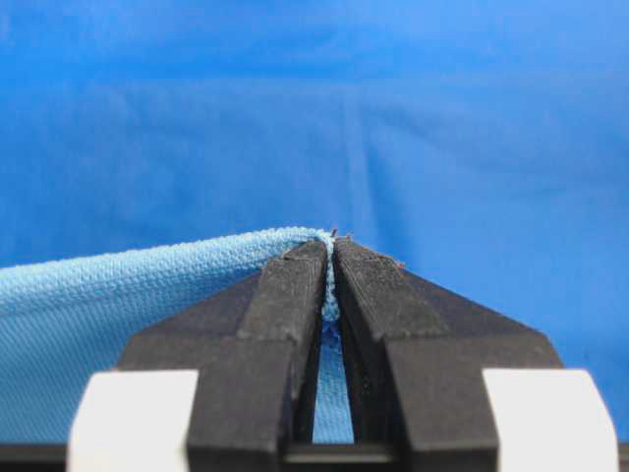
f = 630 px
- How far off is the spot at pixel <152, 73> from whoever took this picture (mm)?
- Estimated at 394 mm.
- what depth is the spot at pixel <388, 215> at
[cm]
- Roughly 34.9 cm.
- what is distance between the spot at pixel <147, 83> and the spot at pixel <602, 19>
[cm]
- Estimated: 30.9 cm.
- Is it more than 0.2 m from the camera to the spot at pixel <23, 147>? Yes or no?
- yes
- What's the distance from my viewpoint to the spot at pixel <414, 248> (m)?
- It's roughly 0.340 m from the lens.
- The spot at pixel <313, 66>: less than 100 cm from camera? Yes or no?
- yes
